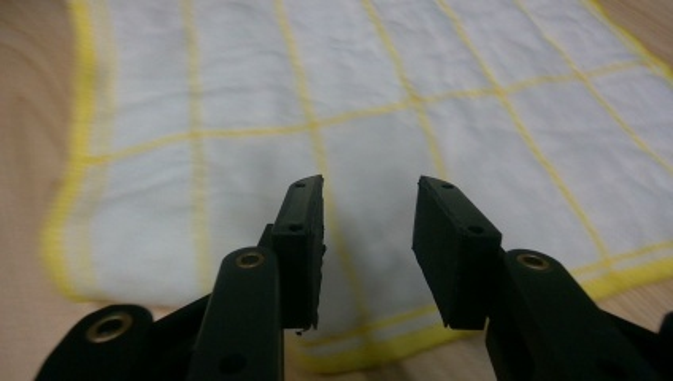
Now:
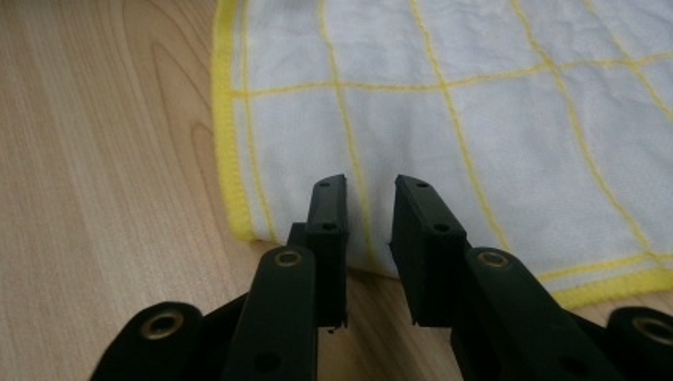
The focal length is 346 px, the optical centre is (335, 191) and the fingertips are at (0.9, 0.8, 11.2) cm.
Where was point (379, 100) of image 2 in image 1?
[241, 146]
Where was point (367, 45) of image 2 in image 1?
[234, 90]
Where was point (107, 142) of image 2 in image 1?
out of view
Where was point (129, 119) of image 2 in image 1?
out of view
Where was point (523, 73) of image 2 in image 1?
[391, 109]
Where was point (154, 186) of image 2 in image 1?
out of view
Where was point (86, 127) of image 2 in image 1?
out of view
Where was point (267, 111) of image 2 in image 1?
[123, 169]
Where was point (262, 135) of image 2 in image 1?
[115, 195]
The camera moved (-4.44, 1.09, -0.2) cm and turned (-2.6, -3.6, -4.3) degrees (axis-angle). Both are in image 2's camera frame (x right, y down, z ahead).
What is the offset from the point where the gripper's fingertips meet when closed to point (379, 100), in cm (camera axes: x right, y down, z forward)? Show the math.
Same point in image 1: (241, 146)
Lens distortion: small
With the camera's turn undone = (241, 146) rotated by (2.6, 3.6, 4.3) degrees = (268, 125)
Shift in x = 268 - 379 = -111 px
Pixels from centre = 268 - 335 = -67 px
Depth = (focal length * move right - pixels from centre * move ahead) / shift = (346 * (-4.44) - (-67) * (-0.2)) / (-111) = (-1536.24 - 13.4) / (-111) = -1549.64 / (-111) = 14.0 cm
Right of the camera = (x - centre x) * depth / focal length = (379 - 335) * 14.0 / 346 = 1.8 cm
Down from the camera = (y - centre y) * depth / focal length = (100 - 191) * 14.0 / 346 = -3.7 cm
Offset = (right, down, depth) - fingertips = (1.8, -3.7, 14.0) - (0.9, 0.8, 11.2) = (0.9, -4.5, 2.8) cm
Would the fingertips close on that exact spot? no
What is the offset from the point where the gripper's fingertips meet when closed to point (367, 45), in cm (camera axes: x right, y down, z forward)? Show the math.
Same point in image 1: (234, 90)
Lens distortion: small
With the camera's turn undone = (234, 90) rotated by (2.6, 3.6, 4.3) degrees = (264, 68)
Shift in x = 264 - 367 = -103 px
Pixels from centre = 264 - 335 = -71 px
Depth = (focal length * move right - pixels from centre * move ahead) / shift = (346 * (-4.44) - (-71) * (-0.2)) / (-103) = (-1536.24 - 14.2) / (-103) = -1550.44 / (-103) = 15.1 cm
Right of the camera = (x - centre x) * depth / focal length = (367 - 335) * 15.1 / 346 = 1.4 cm
Down from the camera = (y - centre y) * depth / focal length = (45 - 191) * 15.1 / 346 = -6.4 cm
Offset = (right, down, depth) - fingertips = (1.4, -6.4, 15.1) - (0.9, 0.8, 11.2) = (0.5, -7.2, 3.9) cm
Would the fingertips close on that exact spot? no
